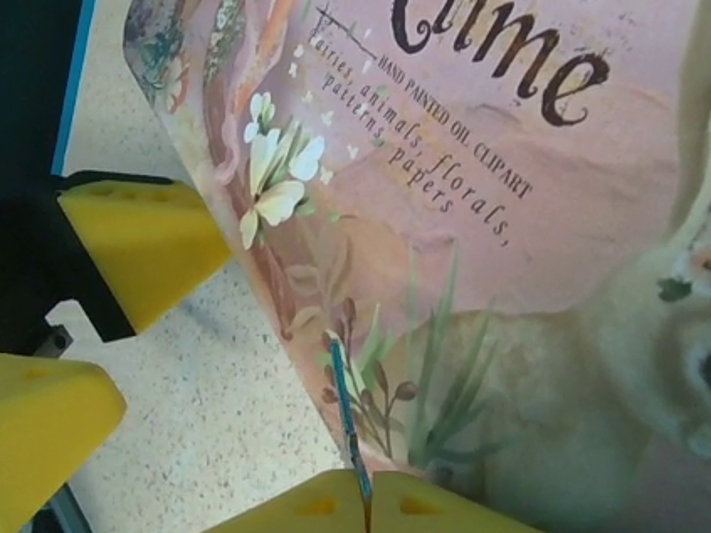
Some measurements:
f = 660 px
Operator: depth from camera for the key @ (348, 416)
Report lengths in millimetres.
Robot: 115 millimetres
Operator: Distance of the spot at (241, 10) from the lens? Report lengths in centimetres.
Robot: 16.5 centimetres
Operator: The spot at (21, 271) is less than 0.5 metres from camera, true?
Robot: yes
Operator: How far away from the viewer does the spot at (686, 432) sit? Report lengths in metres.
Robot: 0.073 metres
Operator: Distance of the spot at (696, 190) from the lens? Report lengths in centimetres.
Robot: 7.5 centimetres
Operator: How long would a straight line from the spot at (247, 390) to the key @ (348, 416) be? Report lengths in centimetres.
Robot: 19.9 centimetres
